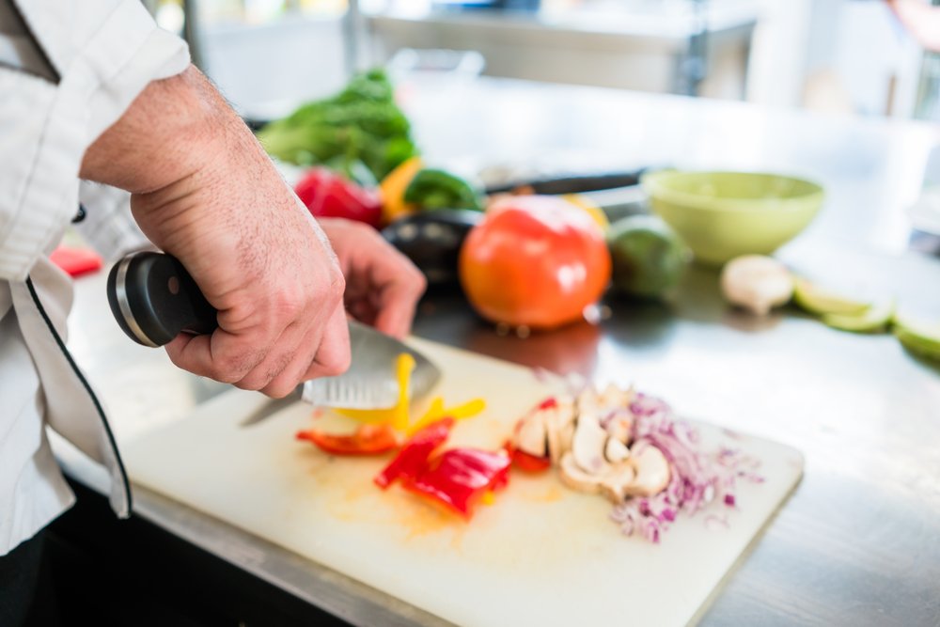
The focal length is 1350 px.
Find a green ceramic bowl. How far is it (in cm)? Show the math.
Pixel: (732, 210)
Edges: (650, 202), (815, 213)
Size in pixels = √((815 - 650)² + (213 - 202)²) = 165 px
Physical size ≈ 14.5 cm
Depth = focal length × physical size / size in pixels = 1350 × 14.5 / 165 = 118.6 cm
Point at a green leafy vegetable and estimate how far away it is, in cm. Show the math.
Pixel: (346, 128)
Edges: (259, 139), (406, 120)
Size in pixels = √((406 - 259)² + (139 - 120)²) = 148 px
Physical size ≈ 16.8 cm
Depth = focal length × physical size / size in pixels = 1350 × 16.8 / 148 = 153.2 cm
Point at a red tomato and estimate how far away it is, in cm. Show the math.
Pixel: (535, 263)
Edges: (460, 271), (608, 256)
Size in pixels = √((608 - 460)² + (271 - 256)²) = 149 px
Physical size ≈ 11.9 cm
Depth = focal length × physical size / size in pixels = 1350 × 11.9 / 149 = 107.8 cm
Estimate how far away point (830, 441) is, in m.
0.916
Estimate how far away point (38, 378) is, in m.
0.795
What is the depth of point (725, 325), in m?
1.093
